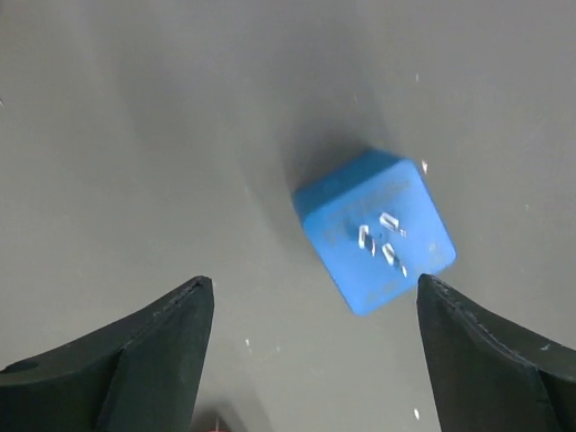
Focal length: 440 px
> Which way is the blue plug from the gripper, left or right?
right
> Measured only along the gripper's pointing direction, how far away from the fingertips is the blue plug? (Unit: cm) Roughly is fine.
5cm
